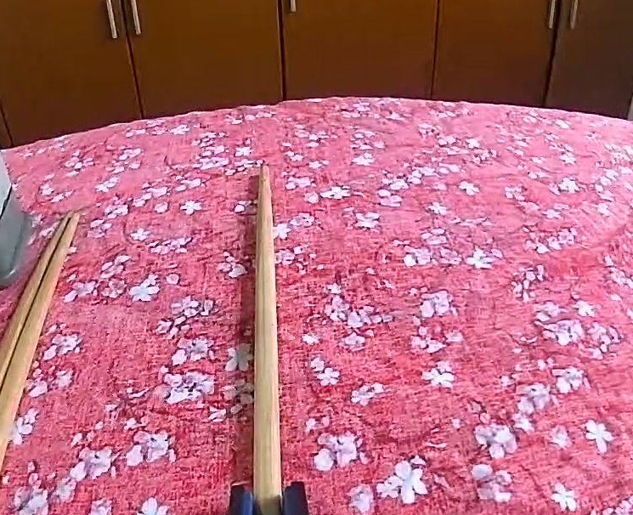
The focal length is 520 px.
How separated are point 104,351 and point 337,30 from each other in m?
1.325

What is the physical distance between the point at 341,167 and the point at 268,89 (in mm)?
1202

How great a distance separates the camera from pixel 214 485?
0.128m

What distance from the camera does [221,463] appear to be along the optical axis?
0.134m

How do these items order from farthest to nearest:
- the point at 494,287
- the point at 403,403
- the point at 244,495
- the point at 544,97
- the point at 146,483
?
the point at 544,97 > the point at 494,287 > the point at 403,403 > the point at 146,483 > the point at 244,495

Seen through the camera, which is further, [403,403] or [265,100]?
[265,100]

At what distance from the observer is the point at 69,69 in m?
1.219

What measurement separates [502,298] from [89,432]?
0.152m

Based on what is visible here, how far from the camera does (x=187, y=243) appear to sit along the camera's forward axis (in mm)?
215

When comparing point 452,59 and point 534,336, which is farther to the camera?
point 452,59

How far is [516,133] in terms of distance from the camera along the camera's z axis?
0.326 m

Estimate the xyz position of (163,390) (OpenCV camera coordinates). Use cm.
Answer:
(-4.7, 4.0, 15.3)

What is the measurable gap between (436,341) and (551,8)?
1552mm

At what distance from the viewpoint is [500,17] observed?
4.404 feet

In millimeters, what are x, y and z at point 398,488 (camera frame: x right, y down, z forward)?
(23, 60, 128)

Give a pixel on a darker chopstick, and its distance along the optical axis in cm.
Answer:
(267, 328), 17.1 cm

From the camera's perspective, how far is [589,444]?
0.139m

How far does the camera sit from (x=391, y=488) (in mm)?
128
